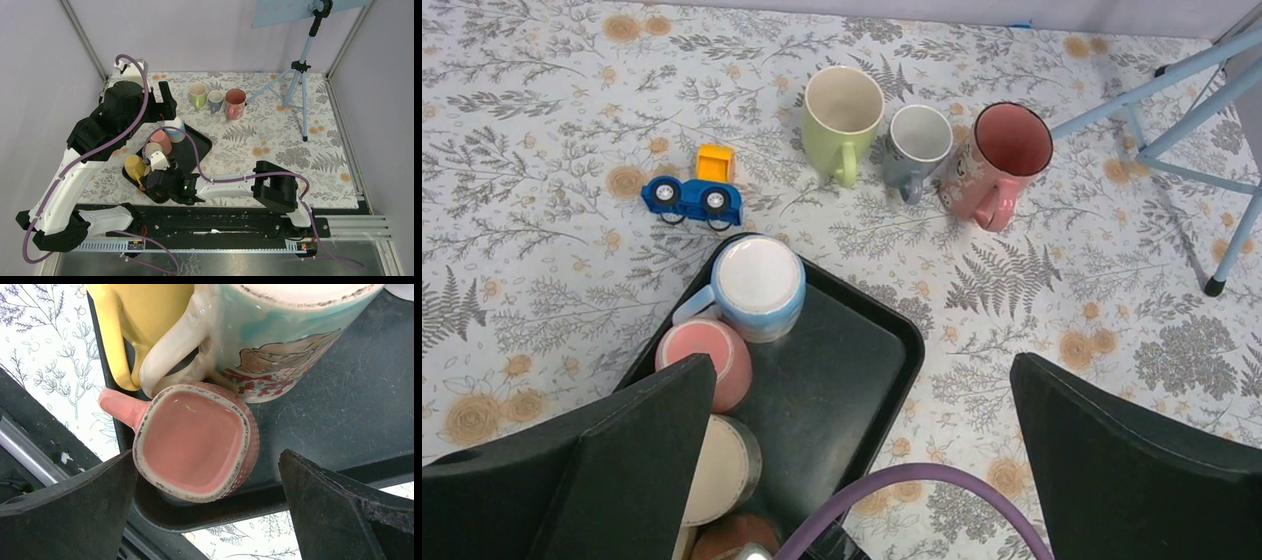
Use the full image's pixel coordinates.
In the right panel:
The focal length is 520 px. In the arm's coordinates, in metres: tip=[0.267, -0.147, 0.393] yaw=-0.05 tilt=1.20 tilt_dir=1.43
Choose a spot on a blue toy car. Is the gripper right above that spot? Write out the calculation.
Blue toy car: at (694, 194)
Where the gripper would land: (784, 432)
Offset right in the picture ≈ -0.102 m
Offset up in the picture ≈ 0.217 m
Picture right, in the arm's axes = (cos(yaw), sin(yaw)) = (cos(-0.05), sin(-0.05)) = (0.999, -0.050)
Picture up, in the arm's axes = (-sin(yaw), cos(yaw)) = (0.050, 0.999)
Move = offset right · picture right + offset up · picture up = -0.102 · (0.999, -0.050) + 0.217 · (0.050, 0.999) = (-0.091, 0.222) m
Target = tip + move = (0.267, -0.147) + (-0.091, 0.222) = (0.176, 0.075) m
Distance to move = √((-0.091)² + 0.222²) = 0.240 m
Lined up (within 0.02 m)? 0.240 ≥ 0.02, so no
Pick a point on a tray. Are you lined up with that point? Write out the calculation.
Tray: at (842, 359)
Where the gripper would land: (784, 432)
Offset right in the picture ≈ 0.054 m
Offset up in the picture ≈ 0.074 m
Picture right, in the arm's axes = (cos(yaw), sin(yaw)) = (cos(-0.05), sin(-0.05)) = (0.999, -0.050)
Picture up, in the arm's axes = (-sin(yaw), cos(yaw)) = (0.050, 0.999)
Move = offset right · picture right + offset up · picture up = 0.054 · (0.999, -0.050) + 0.074 · (0.050, 0.999) = (0.058, 0.071) m
Target = tip + move = (0.267, -0.147) + (0.058, 0.071) = (0.325, -0.076) m
Distance to move = √(0.058² + 0.071²) = 0.092 m
Lined up (within 0.02 m)? 0.092 ≥ 0.02, so no
